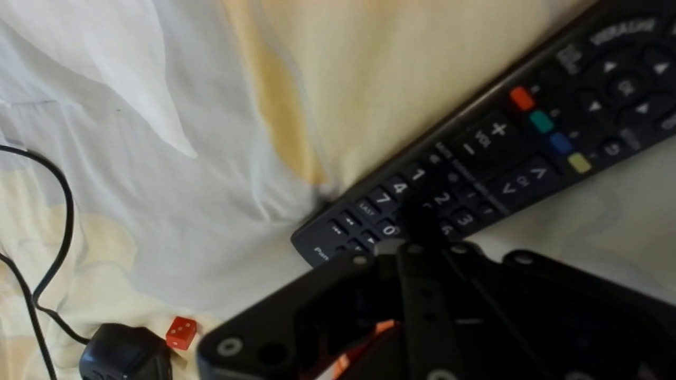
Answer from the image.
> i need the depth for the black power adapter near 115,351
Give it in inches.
11.9 in.
